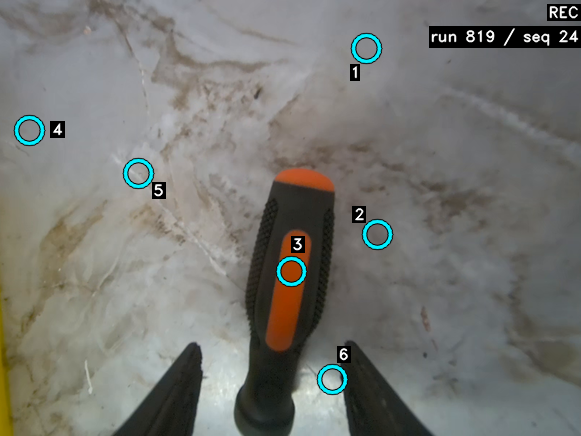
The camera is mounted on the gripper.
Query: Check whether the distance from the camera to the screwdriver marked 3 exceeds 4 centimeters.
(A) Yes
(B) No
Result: A
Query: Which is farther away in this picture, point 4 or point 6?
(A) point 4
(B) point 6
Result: A
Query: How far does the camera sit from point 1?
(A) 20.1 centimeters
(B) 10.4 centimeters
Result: B
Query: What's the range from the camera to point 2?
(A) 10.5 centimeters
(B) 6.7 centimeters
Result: A
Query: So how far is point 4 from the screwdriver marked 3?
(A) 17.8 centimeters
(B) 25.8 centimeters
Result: A
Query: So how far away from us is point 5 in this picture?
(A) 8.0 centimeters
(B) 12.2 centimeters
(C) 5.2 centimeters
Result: B
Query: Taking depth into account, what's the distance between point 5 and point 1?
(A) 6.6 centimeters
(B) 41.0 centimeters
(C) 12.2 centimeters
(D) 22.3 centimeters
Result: C
